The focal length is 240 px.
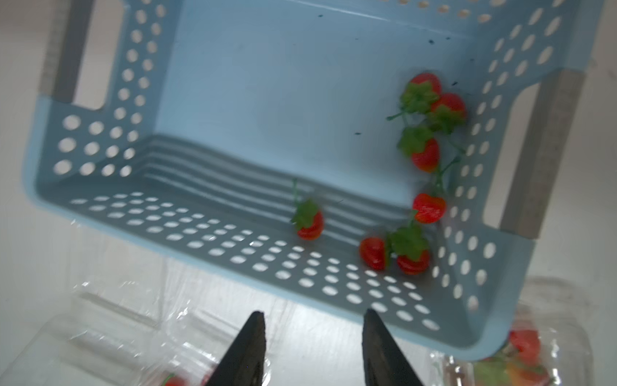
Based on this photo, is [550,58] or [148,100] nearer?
[550,58]

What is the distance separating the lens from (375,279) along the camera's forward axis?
0.578 feet

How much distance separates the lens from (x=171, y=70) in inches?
8.99

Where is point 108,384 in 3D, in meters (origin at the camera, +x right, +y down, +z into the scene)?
(-0.197, 0.176, 0.239)

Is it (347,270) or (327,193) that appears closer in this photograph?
(347,270)

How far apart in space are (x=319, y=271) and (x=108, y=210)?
0.497 feet

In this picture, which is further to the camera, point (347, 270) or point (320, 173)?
point (320, 173)

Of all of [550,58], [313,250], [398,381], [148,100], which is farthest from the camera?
[148,100]

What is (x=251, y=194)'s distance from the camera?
0.724 ft

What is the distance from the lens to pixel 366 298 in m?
0.152

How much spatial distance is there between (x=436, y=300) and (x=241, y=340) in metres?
0.139

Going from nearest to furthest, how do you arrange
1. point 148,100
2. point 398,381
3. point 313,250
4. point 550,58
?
point 398,381, point 550,58, point 313,250, point 148,100

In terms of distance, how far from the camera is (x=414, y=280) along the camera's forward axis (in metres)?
0.189

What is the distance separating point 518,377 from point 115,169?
369 millimetres

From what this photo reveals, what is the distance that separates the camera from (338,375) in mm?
217

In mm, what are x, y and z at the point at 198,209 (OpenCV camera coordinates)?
(-101, 14, 221)

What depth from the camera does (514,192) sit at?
5.29 inches

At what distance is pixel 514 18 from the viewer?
16.2 centimetres

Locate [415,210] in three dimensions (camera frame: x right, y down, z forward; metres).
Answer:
(0.087, 0.013, 0.201)

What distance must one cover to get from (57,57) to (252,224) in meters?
0.166

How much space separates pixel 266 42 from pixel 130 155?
155 mm

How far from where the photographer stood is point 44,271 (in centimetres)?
24.4

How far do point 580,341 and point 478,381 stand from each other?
0.084m
